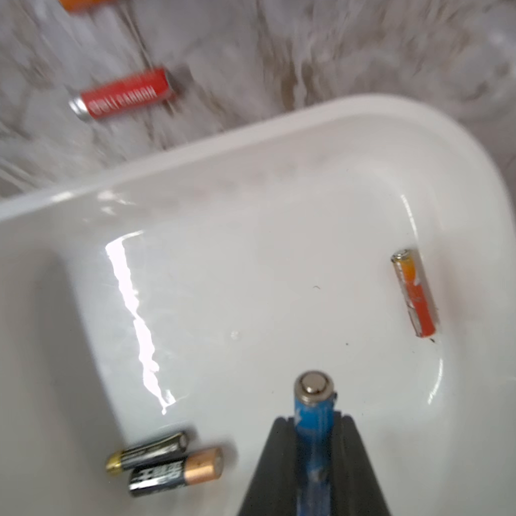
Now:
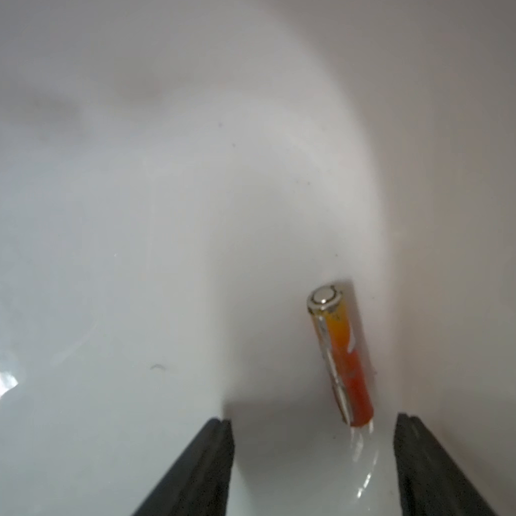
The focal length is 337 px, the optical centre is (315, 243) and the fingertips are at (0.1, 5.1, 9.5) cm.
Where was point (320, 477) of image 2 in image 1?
[404, 378]
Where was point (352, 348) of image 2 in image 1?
[417, 283]
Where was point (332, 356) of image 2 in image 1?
[405, 287]
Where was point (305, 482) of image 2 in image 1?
[394, 380]
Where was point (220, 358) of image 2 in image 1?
[347, 287]
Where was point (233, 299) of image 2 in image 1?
[353, 256]
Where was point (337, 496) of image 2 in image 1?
[417, 397]
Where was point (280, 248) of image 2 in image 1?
[377, 229]
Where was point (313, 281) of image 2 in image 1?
[396, 247]
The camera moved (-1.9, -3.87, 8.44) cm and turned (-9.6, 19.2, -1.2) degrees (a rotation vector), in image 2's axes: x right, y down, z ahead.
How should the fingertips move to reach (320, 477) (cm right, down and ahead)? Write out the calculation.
Same point in image 1: (404, 378)
Lens distortion: small
Without the rotation = (404, 378) rotated by (9.6, -19.2, 1.2) degrees = (285, 313)
Disparity in y = 313 − 477 = -164 px
Pixels from centre = 313 − 243 = 70 px
Depth = (focal length × move down − pixels from centre × move ahead) ÷ disparity = (337 × (-3.87) − 70 × 8.44) ÷ (-164) = (-1304.19 − 590.8) ÷ (-164) = -1894.99 ÷ (-164) = 11.6 cm
Right of the camera ≈ 0.2 cm
Down from the camera ≈ 7.6 cm
From the fingertips = (right, down, depth) − fingertips = (0.2, 7.6, 11.6) − (0.1, 5.1, 9.5) = (0.1, 2.5, 2.1) cm
Is that point where the fingertips would close? no
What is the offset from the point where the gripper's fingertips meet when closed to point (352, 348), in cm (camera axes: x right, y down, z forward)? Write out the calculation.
Same point in image 1: (417, 283)
Lens distortion: small
Without the rotation = (417, 283) rotated by (9.6, -19.2, 1.2) degrees = (300, 226)
Disparity in y = 226 − 348 = -122 px
Pixels from centre = 226 − 243 = -17 px
Depth = (focal length × move down − pixels from centre × move ahead) ÷ disparity = (337 × (-3.87) − (-17) × 8.44) ÷ (-122) = (-1304.19 − (-143.48)) ÷ (-122) = -1160.71 ÷ (-122) = 9.5 cm
Right of the camera ≈ 1.1 cm
Down from the camera ≈ 2.8 cm
From the fingertips = (right, down, depth) − fingertips = (1.1, 2.8, 9.5) − (0.1, 5.1, 9.5) = (1.0, -2.3, 0.0) cm
Is that point where the fingertips would close? no
